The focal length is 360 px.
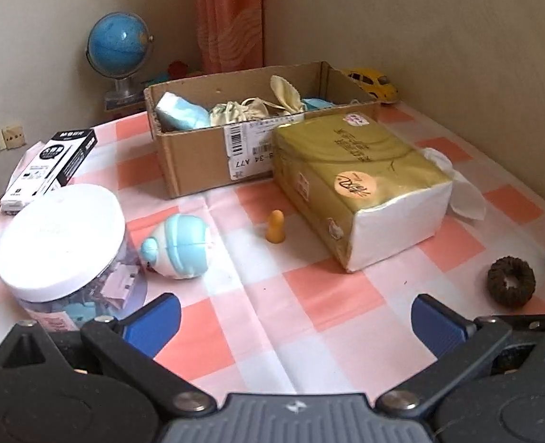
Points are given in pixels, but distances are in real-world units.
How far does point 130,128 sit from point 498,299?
0.466 metres

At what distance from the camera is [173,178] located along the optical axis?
12.19 inches

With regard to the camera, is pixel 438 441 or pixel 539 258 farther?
pixel 539 258

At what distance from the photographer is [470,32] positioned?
345 millimetres

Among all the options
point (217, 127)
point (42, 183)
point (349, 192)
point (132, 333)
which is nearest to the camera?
point (132, 333)

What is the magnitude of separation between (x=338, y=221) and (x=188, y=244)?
0.338 ft

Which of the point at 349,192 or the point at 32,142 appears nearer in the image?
the point at 349,192

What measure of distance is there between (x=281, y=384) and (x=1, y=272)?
7.35 inches

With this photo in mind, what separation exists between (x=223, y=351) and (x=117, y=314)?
3.01 inches

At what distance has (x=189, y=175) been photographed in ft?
1.031

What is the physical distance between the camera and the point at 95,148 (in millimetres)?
421

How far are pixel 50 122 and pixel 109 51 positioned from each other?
418mm

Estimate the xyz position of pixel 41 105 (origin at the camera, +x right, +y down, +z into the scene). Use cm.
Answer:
(-84.9, -41.0, 104.1)

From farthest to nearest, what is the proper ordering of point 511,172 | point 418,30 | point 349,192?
point 418,30 → point 511,172 → point 349,192

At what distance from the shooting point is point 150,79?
3.826ft

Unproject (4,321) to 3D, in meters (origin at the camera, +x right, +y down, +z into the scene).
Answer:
(-0.224, 0.083, 0.223)

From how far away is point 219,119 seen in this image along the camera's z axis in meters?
0.378

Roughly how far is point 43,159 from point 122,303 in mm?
266

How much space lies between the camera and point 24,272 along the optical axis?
17.5 cm

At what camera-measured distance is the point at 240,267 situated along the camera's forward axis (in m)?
0.265

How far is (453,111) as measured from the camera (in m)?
0.419

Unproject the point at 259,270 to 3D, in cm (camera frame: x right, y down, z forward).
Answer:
(-1.0, 3.6, 26.3)

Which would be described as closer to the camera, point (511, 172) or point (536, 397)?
point (536, 397)
